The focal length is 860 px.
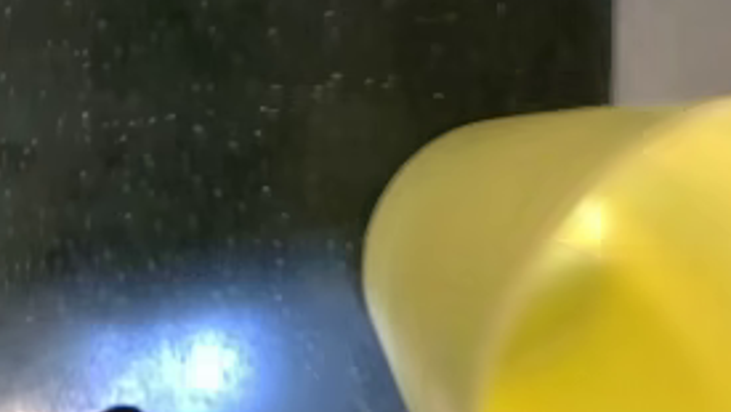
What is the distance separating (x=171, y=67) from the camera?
154 millimetres

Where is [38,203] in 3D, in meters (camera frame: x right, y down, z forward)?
(-0.056, 0.000, 0.152)

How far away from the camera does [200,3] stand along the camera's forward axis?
154mm

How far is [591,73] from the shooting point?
7.02 inches

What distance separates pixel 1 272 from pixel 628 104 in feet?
0.417

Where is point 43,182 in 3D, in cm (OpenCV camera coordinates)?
(-5.5, -0.4, 15.1)

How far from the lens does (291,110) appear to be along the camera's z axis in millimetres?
162

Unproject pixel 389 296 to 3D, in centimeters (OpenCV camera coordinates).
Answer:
(0.4, 1.5, 14.6)

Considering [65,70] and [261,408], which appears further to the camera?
[261,408]

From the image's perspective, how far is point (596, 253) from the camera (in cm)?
16.2

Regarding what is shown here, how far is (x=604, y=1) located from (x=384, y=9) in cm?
4.8

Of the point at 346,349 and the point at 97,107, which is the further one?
the point at 346,349

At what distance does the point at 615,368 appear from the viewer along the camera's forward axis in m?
0.154

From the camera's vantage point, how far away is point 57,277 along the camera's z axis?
0.154 m

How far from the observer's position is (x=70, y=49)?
14.9 centimetres

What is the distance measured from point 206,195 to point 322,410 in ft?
0.162

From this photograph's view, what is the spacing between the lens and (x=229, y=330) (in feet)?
0.541

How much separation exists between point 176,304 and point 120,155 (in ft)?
0.095

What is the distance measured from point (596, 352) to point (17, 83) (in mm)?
112
